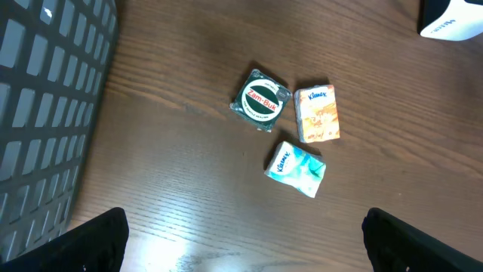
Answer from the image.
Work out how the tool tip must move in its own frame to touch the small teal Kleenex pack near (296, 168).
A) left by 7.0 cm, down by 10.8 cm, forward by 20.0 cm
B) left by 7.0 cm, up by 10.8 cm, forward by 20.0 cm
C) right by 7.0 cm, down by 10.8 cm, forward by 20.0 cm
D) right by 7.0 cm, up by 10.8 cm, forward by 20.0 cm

C

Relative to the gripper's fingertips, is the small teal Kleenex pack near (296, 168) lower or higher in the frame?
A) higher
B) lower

A

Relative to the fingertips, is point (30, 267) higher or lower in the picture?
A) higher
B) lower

B

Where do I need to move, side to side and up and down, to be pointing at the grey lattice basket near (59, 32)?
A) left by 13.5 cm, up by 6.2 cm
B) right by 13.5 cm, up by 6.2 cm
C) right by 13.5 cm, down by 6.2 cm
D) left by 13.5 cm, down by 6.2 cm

A

